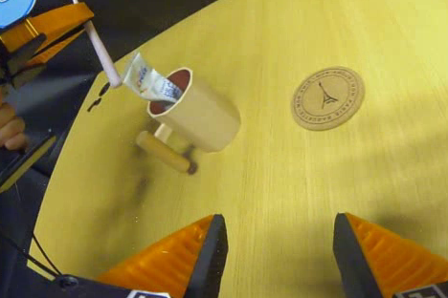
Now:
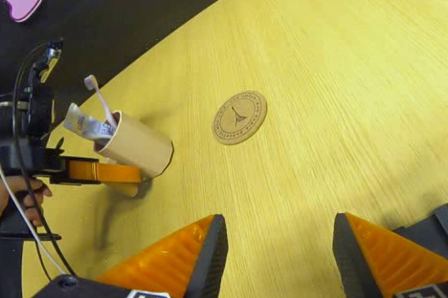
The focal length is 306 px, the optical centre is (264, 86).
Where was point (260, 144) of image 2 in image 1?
[352, 135]
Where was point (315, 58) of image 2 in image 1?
[428, 42]
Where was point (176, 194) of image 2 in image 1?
[235, 177]
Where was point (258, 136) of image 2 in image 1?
[351, 125]
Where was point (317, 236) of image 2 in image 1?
hidden
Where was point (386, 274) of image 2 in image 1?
on the gripper
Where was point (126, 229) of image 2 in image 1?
[163, 211]
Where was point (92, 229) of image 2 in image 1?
[122, 199]
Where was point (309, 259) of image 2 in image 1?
hidden
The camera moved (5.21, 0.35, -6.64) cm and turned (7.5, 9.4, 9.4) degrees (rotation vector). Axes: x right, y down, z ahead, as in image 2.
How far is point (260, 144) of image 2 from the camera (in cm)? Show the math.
Match in image 1: (352, 135)
Lens distortion: too large to triangulate
Depth: about 34.5 cm
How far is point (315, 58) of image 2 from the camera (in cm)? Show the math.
Match in image 1: (428, 42)
Lens distortion: too large to triangulate
Depth: about 39.4 cm
